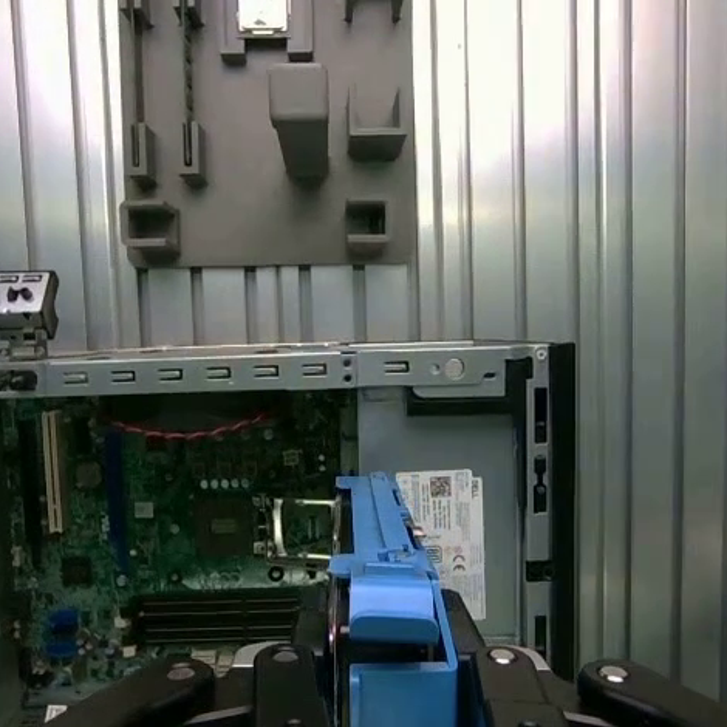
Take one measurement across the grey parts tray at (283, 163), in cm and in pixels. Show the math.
Physical size ≈ 19.3 cm
Edges: (126, 134), (410, 130)
Size in the image = √((410 − 126)² + (134 − 130)²) = 284 px
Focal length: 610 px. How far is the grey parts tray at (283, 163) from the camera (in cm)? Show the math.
Depth = focal length × physical size / size in the image = 610 × 19.3 / 284 = 41.5 cm
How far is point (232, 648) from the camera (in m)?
0.447
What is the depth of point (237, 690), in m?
0.105
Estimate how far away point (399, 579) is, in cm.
13.2
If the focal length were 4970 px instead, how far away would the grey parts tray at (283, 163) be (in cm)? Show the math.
Depth = focal length × physical size / size in the image = 4970 × 19.3 / 284 = 337.8 cm
